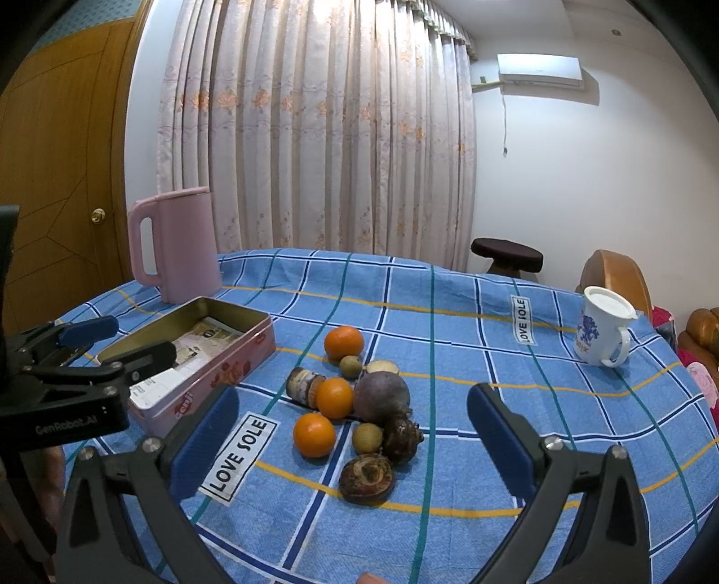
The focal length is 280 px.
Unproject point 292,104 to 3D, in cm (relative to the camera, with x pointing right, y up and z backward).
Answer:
(-27.9, 96.8, -102.9)

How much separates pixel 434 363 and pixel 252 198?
3.543 feet

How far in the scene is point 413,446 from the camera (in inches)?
7.18

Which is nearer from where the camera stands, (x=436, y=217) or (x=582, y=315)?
(x=582, y=315)

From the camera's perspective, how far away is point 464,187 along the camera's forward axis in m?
2.151

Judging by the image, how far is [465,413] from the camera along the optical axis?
0.783ft

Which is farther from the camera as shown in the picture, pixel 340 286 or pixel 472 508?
pixel 340 286

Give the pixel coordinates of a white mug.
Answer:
(605, 326)

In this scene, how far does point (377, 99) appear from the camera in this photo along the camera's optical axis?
1260 mm

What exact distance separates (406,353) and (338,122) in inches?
52.86

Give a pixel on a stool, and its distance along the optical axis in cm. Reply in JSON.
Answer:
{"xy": [507, 254], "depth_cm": 177.7}

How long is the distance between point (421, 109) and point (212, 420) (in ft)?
6.900

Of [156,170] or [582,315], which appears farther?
[156,170]

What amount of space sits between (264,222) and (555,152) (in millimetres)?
2406

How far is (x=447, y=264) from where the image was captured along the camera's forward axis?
7.733ft

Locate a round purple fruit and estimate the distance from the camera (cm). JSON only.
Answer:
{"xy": [382, 395], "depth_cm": 21.3}

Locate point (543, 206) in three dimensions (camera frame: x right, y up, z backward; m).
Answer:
(1.708, 0.900, -1.883)

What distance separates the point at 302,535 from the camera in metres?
0.132

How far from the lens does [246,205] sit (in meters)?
1.095

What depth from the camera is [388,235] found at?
5.659 feet
